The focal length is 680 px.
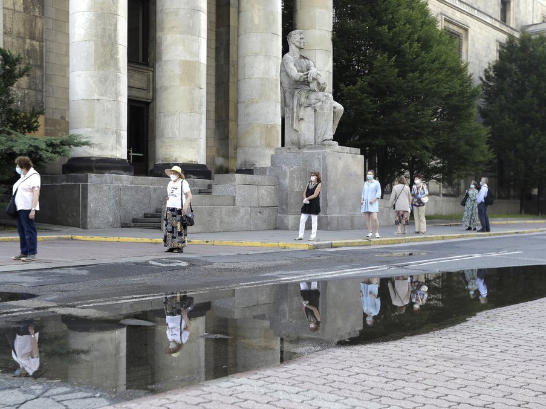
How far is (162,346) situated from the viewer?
224 inches

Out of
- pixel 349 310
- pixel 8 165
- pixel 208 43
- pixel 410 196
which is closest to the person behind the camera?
pixel 349 310

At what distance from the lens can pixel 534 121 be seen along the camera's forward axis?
50679 mm

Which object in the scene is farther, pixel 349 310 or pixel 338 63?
pixel 338 63

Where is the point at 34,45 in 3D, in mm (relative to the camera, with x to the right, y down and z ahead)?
(-8330, -5582, 23926)

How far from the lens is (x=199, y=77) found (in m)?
23.7

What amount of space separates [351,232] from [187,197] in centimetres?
837

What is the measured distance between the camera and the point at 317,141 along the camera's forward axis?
22.6 metres

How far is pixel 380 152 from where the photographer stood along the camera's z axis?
115 feet

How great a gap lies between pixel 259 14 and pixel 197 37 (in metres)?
4.40

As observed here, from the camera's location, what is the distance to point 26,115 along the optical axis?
19081 mm

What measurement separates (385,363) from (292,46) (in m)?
18.3

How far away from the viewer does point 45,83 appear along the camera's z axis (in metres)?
25.0

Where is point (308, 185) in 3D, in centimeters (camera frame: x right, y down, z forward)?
(92, -48, 1761)

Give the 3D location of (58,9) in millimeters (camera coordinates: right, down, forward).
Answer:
(-7976, -7235, 25425)

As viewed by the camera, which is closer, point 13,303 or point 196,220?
point 13,303

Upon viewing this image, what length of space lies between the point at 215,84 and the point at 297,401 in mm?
29301

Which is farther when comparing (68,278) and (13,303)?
(68,278)

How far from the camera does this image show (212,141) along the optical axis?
3231 cm

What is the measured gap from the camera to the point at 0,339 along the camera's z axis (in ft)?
19.1

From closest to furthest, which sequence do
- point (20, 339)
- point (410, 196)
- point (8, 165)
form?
point (20, 339), point (8, 165), point (410, 196)

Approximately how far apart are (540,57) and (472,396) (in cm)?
5238

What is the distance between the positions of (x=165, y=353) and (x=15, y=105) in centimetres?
1975
